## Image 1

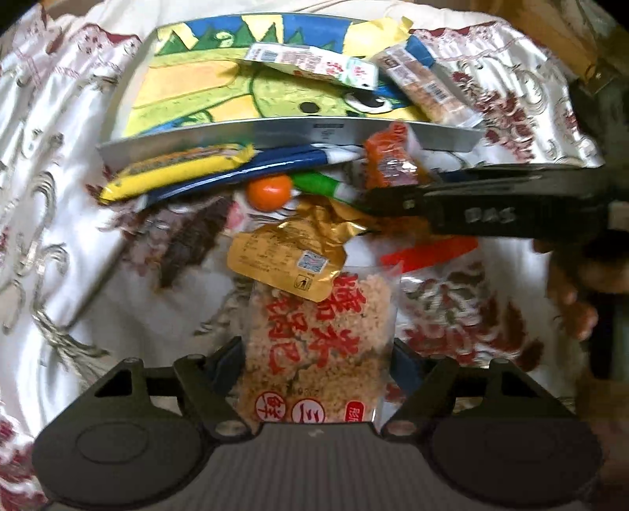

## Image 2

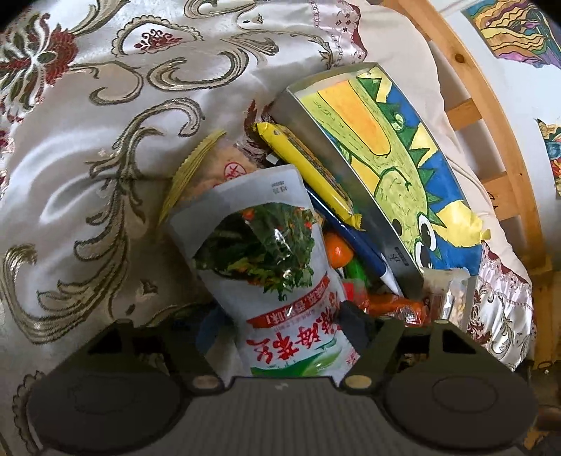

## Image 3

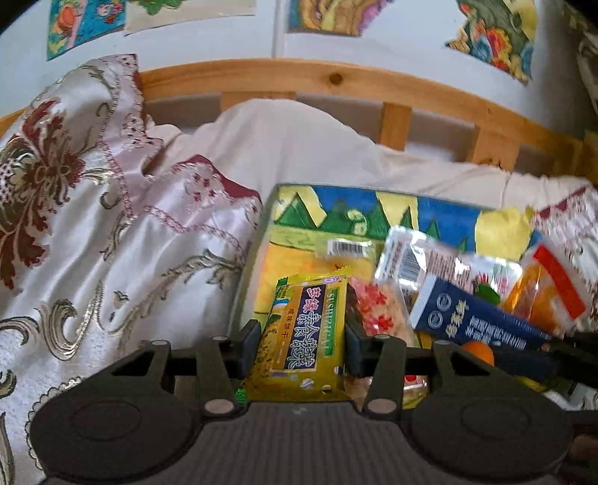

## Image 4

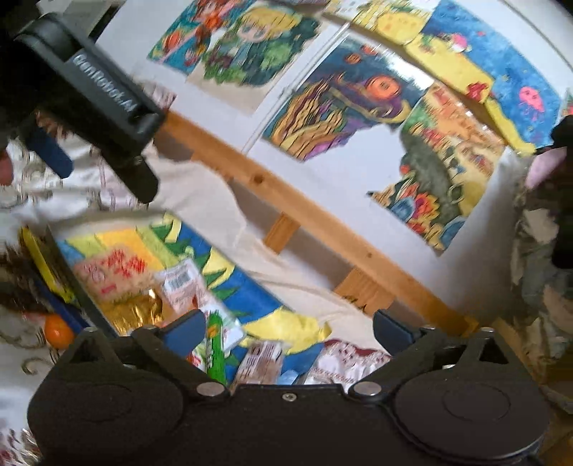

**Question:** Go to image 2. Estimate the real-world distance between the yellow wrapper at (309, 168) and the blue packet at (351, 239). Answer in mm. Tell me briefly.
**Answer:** About 64 millimetres.

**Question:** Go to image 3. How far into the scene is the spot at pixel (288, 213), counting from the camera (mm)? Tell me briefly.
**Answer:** Maybe 312 millimetres.

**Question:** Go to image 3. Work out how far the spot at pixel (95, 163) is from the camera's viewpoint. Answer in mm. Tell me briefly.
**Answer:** 216 millimetres.

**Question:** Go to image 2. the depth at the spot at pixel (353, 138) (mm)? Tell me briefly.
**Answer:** Looks like 269 millimetres.

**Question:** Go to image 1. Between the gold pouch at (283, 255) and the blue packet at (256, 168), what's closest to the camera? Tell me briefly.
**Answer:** It looks like the gold pouch is nearer.

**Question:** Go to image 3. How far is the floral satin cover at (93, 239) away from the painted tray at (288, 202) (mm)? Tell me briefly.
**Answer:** ~214 millimetres

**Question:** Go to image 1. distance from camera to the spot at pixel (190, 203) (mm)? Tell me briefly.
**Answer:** About 191 millimetres from the camera.

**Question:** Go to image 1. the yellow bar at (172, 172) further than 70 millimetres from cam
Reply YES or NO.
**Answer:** YES

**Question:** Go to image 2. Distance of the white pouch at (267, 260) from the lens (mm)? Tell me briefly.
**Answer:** Close to 119 millimetres.

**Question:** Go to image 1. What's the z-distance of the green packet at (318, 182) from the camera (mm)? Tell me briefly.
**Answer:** I'd say 212 millimetres.

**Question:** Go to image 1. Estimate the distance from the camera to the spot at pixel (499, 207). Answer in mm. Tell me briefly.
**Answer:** 98 millimetres.

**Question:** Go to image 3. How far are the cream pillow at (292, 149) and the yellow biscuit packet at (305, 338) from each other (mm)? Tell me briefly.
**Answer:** approx 257 millimetres

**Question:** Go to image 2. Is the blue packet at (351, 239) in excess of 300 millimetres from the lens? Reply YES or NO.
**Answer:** NO

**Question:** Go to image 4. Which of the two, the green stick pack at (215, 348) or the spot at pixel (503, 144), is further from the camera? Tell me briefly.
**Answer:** The spot at pixel (503, 144) is deeper.

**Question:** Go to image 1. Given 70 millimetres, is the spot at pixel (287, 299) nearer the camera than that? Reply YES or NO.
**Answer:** NO

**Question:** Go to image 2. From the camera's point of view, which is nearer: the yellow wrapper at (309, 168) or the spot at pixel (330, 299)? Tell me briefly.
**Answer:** The spot at pixel (330, 299) is nearer the lens.

